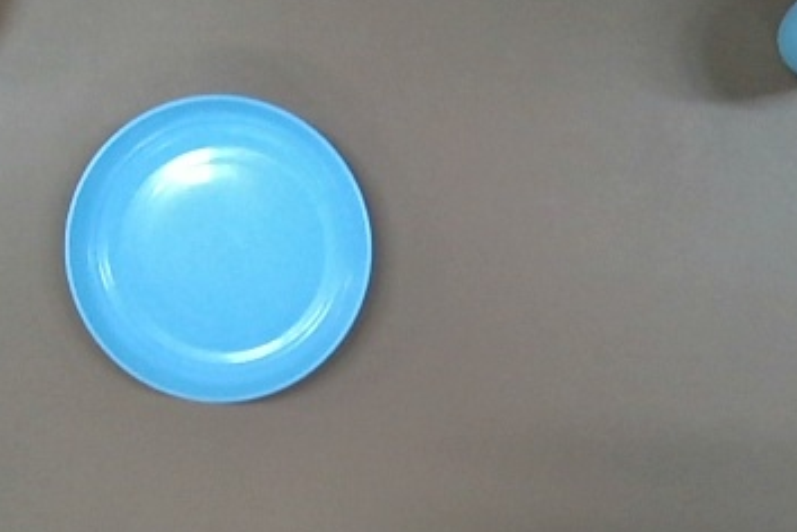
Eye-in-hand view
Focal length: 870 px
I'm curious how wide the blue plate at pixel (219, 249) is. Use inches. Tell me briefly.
Best guess: 7.9 in.
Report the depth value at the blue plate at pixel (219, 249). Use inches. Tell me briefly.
22.8 in.
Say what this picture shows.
The picture shows an empty blue plate on a plain brownish-grey surface, with part of a light blue object at the top right edge.
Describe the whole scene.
A glossy, round blue plate sits empty on a plain brownish-grey surface, left of center. Part of another light blue object with a curved edge is visible in the top right corner, and a small dark patch shows at the top left corner. The rest of the surface is bare.
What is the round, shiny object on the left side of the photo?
It is an empty blue plate.
